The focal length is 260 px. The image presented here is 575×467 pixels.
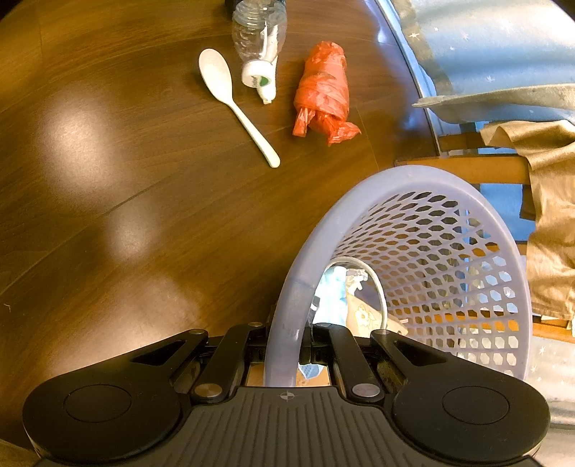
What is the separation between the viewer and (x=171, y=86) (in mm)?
207

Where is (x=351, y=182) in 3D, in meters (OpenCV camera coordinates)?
(0.107, -0.105, 0.384)

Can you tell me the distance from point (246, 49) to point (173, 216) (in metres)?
0.20

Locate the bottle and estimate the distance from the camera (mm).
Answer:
[261, 32], 219 mm

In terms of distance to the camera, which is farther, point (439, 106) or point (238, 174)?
point (439, 106)

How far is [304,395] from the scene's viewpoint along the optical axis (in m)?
0.06

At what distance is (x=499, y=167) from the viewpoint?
0.32 meters

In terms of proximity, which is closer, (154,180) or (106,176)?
(106,176)

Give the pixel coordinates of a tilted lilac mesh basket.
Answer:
(413,180)

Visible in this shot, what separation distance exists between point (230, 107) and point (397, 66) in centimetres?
53.5

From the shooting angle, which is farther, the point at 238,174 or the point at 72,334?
the point at 238,174

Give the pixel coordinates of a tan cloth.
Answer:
[549,215]

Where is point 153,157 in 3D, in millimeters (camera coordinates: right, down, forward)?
(-108, -83, 207)

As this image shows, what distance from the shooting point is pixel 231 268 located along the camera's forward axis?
26.5 centimetres

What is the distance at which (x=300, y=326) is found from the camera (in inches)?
3.70

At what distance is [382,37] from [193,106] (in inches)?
22.47

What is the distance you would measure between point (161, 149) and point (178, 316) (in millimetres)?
151

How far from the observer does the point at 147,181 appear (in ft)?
0.68

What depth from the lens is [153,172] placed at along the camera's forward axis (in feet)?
0.69

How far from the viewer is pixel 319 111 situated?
0.28m
